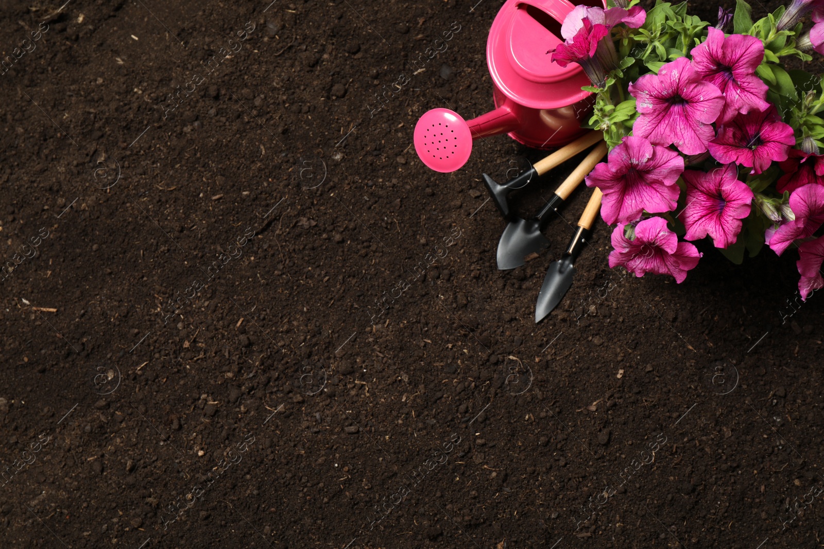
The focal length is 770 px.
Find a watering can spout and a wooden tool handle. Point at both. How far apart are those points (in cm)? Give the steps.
Watering can spout: at (457, 135), depth: about 70.1 cm
Wooden tool handle: at (568, 152), depth: about 78.1 cm
Gap across the image: about 11.7 cm
Depth gap = 78.1 - 70.1 = 8.0 cm
Distance = sqrt(gap across the image^2 + depth gap^2) = sqrt(11.7^2 + 8.0^2) = 14.2 cm
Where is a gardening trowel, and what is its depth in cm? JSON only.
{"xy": [564, 263], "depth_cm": 80.3}
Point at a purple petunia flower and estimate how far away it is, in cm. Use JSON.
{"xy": [637, 180], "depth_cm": 59.5}
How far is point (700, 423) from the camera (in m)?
0.79
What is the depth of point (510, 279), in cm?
81.9
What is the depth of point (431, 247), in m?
0.83
